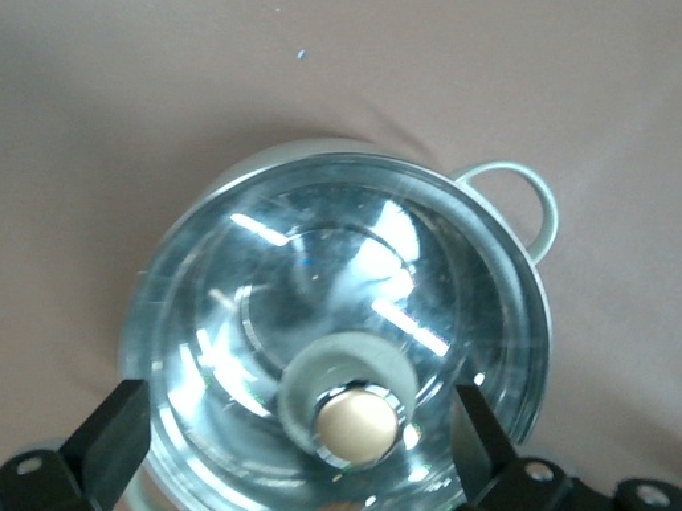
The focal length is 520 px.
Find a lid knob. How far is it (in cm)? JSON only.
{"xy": [356, 424], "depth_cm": 22.0}
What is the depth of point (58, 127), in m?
0.375
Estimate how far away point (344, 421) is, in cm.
22.0
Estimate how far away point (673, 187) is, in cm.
42.6
